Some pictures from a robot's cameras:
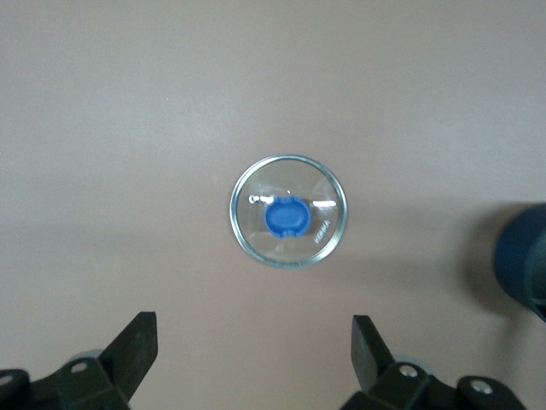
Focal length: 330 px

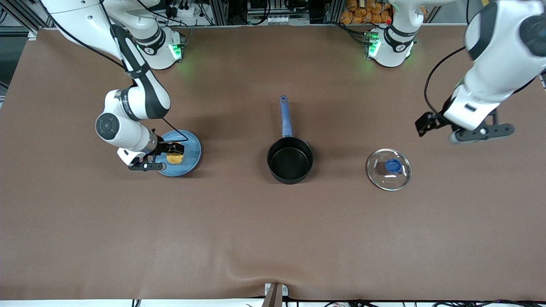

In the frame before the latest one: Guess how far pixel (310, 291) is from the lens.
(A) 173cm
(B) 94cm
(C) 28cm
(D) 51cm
D

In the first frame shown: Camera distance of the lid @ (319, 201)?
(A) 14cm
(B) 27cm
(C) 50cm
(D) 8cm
C

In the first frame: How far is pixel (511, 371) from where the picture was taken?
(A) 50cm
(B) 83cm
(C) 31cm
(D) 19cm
A

